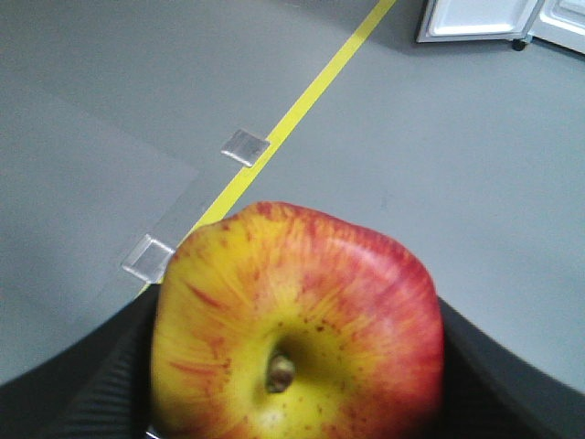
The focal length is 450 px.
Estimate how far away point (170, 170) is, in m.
1.379
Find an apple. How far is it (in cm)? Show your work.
Location: (299, 324)
Edges: (155, 320), (441, 320)
Size in the image = 441 − 155 = 286 px
Real size ≈ 6.4 cm
Depth = focal length × real size / size in the image = 450 × 6.4 / 286 = 10.1 cm
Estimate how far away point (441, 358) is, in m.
0.101
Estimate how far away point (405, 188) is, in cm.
133.8
